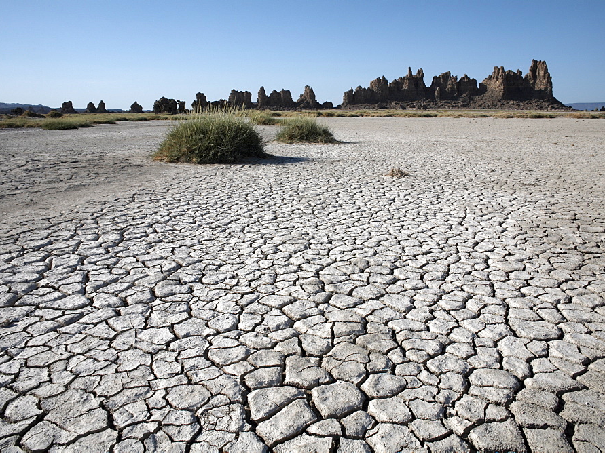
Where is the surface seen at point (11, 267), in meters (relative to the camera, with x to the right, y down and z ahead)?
(-2.46, 0.35, 3.77)

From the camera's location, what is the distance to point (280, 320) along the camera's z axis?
2936 millimetres

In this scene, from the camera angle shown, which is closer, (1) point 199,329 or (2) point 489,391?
(2) point 489,391

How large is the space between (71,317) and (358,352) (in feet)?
6.29

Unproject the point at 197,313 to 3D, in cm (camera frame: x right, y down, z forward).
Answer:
(-72, 60, 304)

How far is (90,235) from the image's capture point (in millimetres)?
4643

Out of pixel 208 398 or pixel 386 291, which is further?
pixel 386 291

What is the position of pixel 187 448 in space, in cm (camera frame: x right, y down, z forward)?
(-48, 94, 186)

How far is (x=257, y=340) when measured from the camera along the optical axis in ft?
8.86

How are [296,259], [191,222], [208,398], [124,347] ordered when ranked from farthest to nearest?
[191,222], [296,259], [124,347], [208,398]

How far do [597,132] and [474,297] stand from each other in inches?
814

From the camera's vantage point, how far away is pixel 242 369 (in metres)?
2.41

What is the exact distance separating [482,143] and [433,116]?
3329 cm

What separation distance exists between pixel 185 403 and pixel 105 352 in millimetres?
718

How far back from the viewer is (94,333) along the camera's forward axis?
2.76 m

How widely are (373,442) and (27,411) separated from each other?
161cm

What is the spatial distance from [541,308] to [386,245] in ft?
5.31

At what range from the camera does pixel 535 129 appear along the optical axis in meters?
23.0

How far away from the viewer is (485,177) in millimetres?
8254

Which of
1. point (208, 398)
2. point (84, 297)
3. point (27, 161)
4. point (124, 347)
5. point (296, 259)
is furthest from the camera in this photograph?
point (27, 161)

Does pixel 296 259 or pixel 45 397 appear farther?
pixel 296 259

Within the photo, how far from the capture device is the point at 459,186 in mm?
7340

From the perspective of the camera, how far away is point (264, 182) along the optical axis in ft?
25.4
